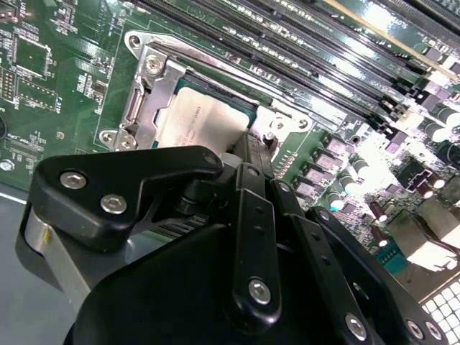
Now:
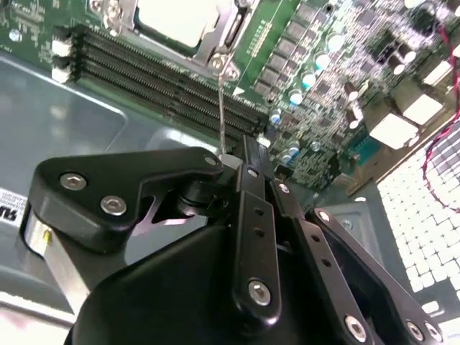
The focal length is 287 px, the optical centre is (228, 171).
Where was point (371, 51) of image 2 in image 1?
[397, 175]
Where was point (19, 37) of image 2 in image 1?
[12, 167]
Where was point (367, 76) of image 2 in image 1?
[392, 196]
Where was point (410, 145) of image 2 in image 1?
[449, 268]
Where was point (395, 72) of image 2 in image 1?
[425, 197]
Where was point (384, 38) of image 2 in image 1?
[409, 164]
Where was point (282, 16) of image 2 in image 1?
[308, 146]
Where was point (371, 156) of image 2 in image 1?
[401, 271]
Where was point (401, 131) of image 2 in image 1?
[439, 256]
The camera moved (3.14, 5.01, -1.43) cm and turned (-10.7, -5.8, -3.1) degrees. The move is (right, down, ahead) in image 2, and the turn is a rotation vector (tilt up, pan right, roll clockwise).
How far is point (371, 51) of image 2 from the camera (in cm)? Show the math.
Same point in image 1: (397, 175)
Lens distortion: small
With the camera's turn undone = (397, 175) rotated by (10.7, 5.8, 3.1) degrees = (442, 130)
Disparity in y = 130 − 51 = 79 px
Pixels from centre = 130 − 171 = -41 px
Depth = (focal length × move down − pixels from centre × move ahead) / disparity = (287 × 5.01 − (-41) × (-1.43)) / 79 = (1437.87 − 58.63) / 79 = 1379.24 / 79 = 17.5 cm
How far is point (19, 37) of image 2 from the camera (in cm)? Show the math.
Same point in image 1: (12, 167)
Lens distortion: small
With the camera's turn undone = (12, 167) rotated by (10.7, 5.8, 3.1) degrees = (52, 104)
Disparity in y = 104 − 37 = 67 px
Pixels from centre = 104 − 171 = -67 px
Depth = (focal length × move down − pixels from centre × move ahead) / disparity = (287 × 5.01 − (-67) × (-1.43)) / 67 = (1437.87 − 95.81) / 67 = 1342.06 / 67 = 20.0 cm
